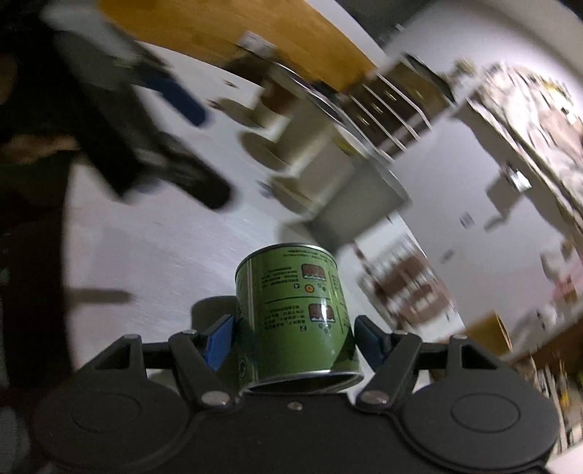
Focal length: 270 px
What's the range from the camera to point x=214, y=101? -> about 40.1 centimeters
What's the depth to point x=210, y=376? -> about 6.5 centimeters
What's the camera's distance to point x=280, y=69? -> about 37.6 centimeters
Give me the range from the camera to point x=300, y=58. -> about 110.2 centimeters
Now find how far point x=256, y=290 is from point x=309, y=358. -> about 4.3 centimeters
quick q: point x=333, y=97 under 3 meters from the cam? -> yes
